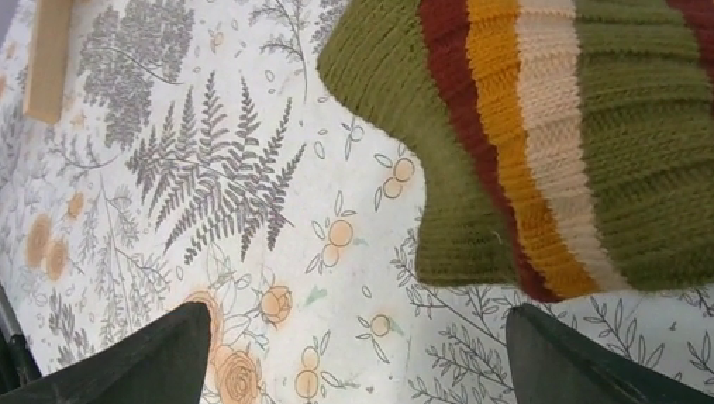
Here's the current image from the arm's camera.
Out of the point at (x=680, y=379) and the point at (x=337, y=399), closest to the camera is the point at (x=680, y=379).
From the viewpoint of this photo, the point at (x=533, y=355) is 0.125 meters away.
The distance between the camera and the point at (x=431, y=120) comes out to 0.119 meters.
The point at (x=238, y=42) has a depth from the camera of 0.327 meters.
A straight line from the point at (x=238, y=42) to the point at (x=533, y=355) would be 0.252 meters long.
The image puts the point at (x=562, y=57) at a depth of 0.099 meters.
